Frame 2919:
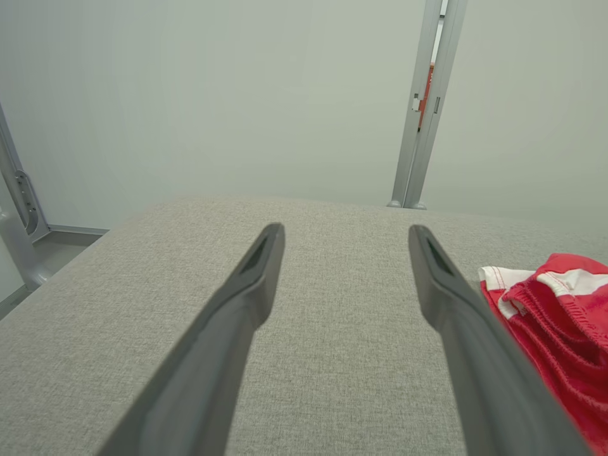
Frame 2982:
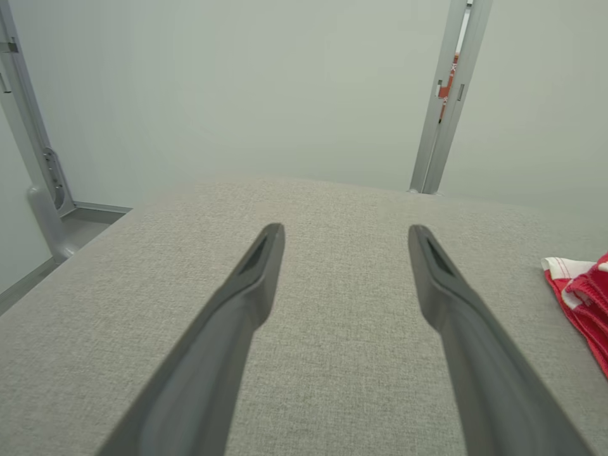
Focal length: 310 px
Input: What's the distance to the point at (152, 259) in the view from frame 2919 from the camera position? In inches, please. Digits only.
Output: 13.6
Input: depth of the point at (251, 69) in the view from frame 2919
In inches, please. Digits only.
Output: 26.3
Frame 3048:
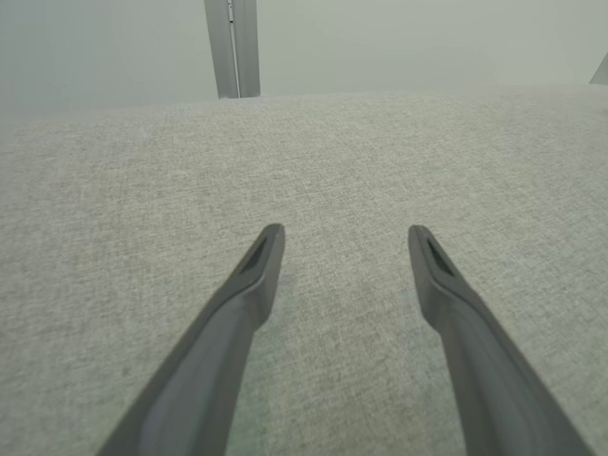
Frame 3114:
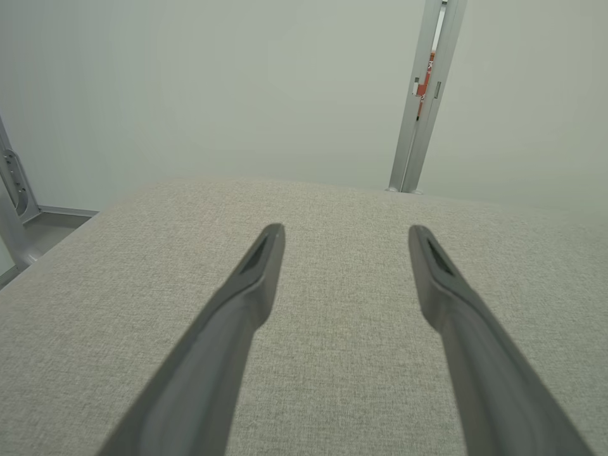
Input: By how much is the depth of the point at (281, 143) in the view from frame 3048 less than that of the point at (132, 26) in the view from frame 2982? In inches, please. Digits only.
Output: 19.5
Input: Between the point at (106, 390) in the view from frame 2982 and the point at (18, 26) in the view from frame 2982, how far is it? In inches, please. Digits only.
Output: 37.4
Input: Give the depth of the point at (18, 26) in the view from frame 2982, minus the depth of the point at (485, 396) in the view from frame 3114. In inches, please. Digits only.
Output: 26.7
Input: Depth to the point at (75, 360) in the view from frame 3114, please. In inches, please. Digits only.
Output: 8.7
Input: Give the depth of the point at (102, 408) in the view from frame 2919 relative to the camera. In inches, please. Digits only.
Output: 8.3
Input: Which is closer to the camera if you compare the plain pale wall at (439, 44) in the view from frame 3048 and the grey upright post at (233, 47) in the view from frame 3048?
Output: grey upright post
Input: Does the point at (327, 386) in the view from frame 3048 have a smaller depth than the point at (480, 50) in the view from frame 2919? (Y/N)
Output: Y
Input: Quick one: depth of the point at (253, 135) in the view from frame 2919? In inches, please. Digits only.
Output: 29.2
